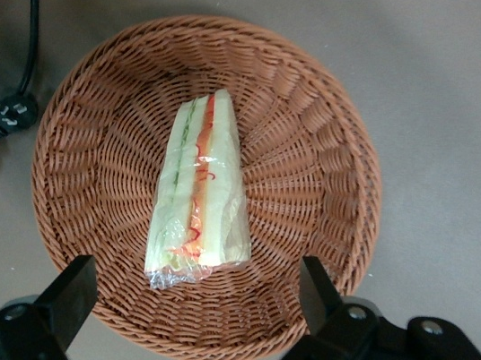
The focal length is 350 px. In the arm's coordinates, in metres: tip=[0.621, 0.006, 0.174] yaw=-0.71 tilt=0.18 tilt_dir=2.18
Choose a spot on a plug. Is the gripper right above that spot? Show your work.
Plug: pixel (17, 115)
Going straight down, the gripper lands at: (223, 220)
Offset right in the picture ~ -0.217 m
Offset up in the picture ~ 0.065 m
Picture right, in the arm's axes = (cos(yaw), sin(yaw)) = (cos(-0.71), sin(-0.71)) = (0.758, -0.652)
Picture up, in the arm's axes = (-sin(yaw), cos(yaw)) = (0.652, 0.758)
Move = offset right * picture right + offset up * picture up = -0.217 * (0.758, -0.652) + 0.065 * (0.652, 0.758) = (-0.122, 0.191) m
Target = tip + move = (0.621, 0.006) + (-0.122, 0.191) = (0.499, 0.197) m
Distance to move = sqrt((-0.122)**2 + 0.191**2) = 0.227 m
Lined up (within 0.02 m)? 0.227 >= 0.02, so no
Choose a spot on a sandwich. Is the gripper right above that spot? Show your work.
Sandwich: pixel (199, 195)
Going straight down, the gripper lands at: (223, 220)
Offset right in the picture ~ -0.017 m
Offset up in the picture ~ 0.013 m
Picture right, in the arm's axes = (cos(yaw), sin(yaw)) = (cos(-0.71), sin(-0.71)) = (0.758, -0.652)
Picture up, in the arm's axes = (-sin(yaw), cos(yaw)) = (0.652, 0.758)
Move = offset right * picture right + offset up * picture up = -0.017 * (0.758, -0.652) + 0.013 * (0.652, 0.758) = (-0.004, 0.021) m
Target = tip + move = (0.621, 0.006) + (-0.004, 0.021) = (0.617, 0.027) m
Distance to move = sqrt((-0.004)**2 + 0.021**2) = 0.021 m
Lined up (within 0.02 m)? 0.021 >= 0.02, so no
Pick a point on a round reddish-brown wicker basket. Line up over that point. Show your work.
Round reddish-brown wicker basket: pixel (313, 127)
Going straight down, the gripper lands at: (223, 220)
Offset right in the picture ~ 0.061 m
Offset up in the picture ~ 0.054 m
Picture right, in the arm's axes = (cos(yaw), sin(yaw)) = (cos(-0.71), sin(-0.71)) = (0.758, -0.652)
Picture up, in the arm's axes = (-sin(yaw), cos(yaw)) = (0.652, 0.758)
Move = offset right * picture right + offset up * picture up = 0.061 * (0.758, -0.652) + 0.054 * (0.652, 0.758) = (0.081, 0.001) m
Target = tip + move = (0.621, 0.006) + (0.081, 0.001) = (0.702, 0.007) m
Distance to move = sqrt(0.081**2 + 0.001**2) = 0.081 m
Lined up already (within 0.02 m)? 0.081 >= 0.02, so no
